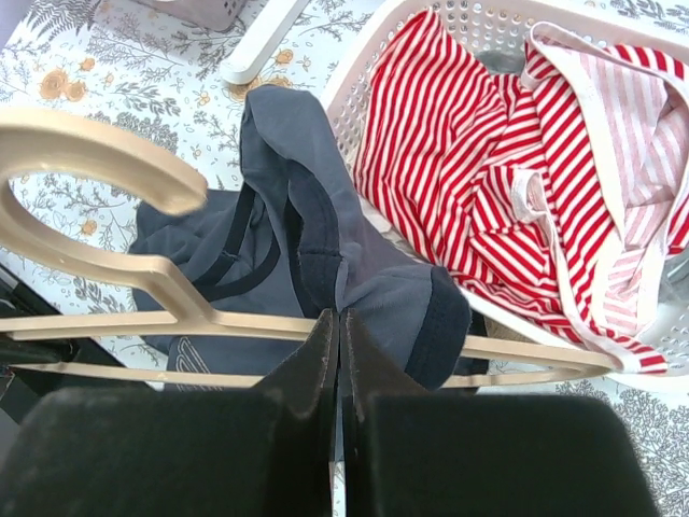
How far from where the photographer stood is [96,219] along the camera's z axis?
500 millimetres

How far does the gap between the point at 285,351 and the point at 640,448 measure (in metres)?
0.300

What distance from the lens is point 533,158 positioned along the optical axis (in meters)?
0.324

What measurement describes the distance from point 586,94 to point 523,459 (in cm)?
34.7

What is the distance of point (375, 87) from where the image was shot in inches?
14.90

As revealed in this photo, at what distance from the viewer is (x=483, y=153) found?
0.344 metres

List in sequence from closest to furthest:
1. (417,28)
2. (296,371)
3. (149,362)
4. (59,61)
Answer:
(296,371) → (417,28) → (149,362) → (59,61)

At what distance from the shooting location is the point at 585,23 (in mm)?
319

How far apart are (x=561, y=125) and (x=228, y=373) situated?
0.334 m

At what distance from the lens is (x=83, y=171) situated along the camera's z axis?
10.4cm

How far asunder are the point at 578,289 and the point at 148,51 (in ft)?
1.804

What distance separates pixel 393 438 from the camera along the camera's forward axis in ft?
0.103

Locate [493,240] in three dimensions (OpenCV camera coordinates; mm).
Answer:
(115, -17, 328)

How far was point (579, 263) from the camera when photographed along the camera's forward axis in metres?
0.309

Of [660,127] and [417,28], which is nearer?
[660,127]

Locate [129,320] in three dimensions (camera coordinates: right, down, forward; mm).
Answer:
(-102, 27, 199)

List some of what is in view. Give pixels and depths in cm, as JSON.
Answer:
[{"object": "red-and-white striped garment", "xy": [484, 162], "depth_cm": 33.9}]

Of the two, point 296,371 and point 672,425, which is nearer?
point 296,371
